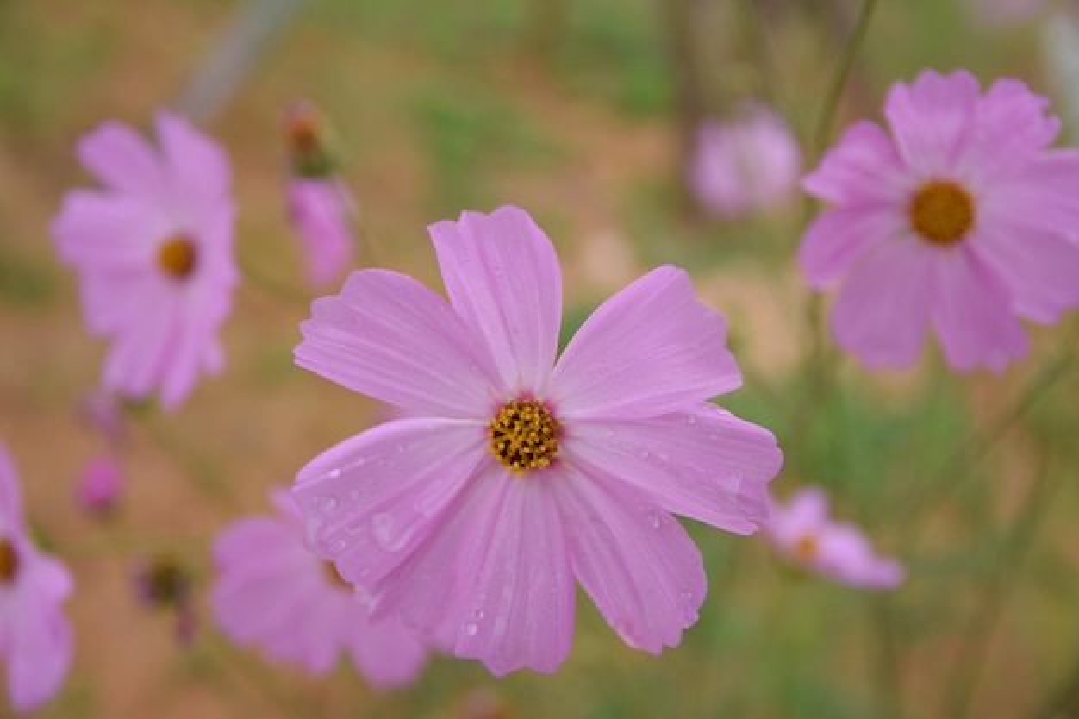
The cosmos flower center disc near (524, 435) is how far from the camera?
about 9.7 inches
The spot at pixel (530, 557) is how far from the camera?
about 9.4 inches
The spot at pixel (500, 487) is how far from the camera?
about 9.8 inches
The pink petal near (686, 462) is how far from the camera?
about 9.1 inches
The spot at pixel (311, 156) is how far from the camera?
about 13.6 inches
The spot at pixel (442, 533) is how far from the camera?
about 9.5 inches
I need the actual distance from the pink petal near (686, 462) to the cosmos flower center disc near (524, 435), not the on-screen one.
about 1.1 inches
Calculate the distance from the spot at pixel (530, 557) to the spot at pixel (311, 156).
about 5.5 inches
